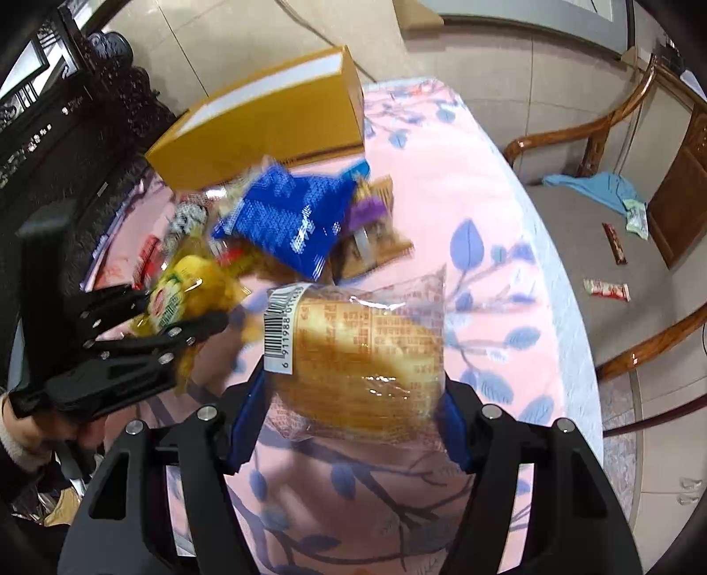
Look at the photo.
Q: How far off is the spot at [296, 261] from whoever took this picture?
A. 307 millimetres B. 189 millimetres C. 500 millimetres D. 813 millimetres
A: B
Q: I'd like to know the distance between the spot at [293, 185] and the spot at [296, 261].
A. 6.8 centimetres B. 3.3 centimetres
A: A
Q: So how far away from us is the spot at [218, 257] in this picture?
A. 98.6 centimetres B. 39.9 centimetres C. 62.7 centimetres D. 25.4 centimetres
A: D
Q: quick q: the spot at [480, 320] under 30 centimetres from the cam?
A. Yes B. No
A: A
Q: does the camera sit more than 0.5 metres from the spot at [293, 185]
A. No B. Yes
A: A
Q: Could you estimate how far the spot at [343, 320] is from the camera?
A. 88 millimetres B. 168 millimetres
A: A
